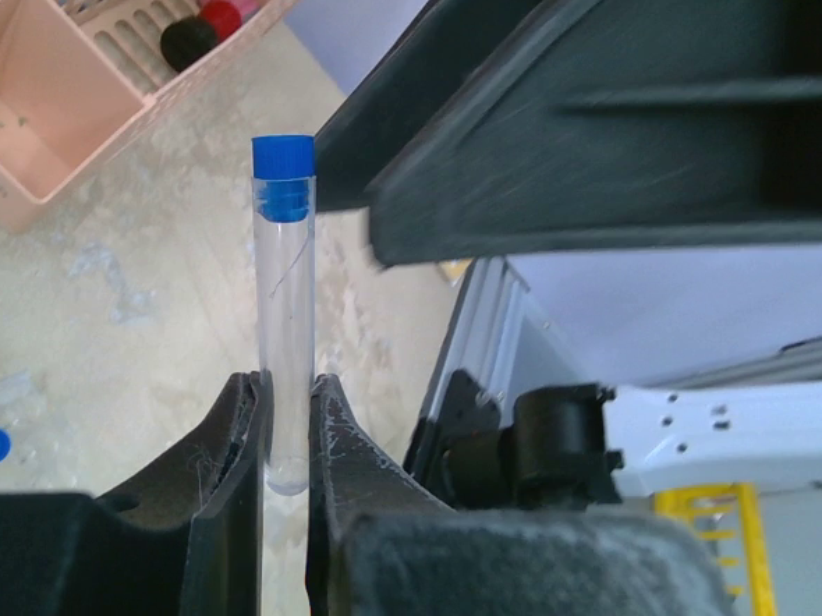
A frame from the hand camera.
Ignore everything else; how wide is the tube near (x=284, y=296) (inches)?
Probably around 0.5in.
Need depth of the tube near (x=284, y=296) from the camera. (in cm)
12.4cm from the camera.
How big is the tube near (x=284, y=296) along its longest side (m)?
0.079m, roughly.
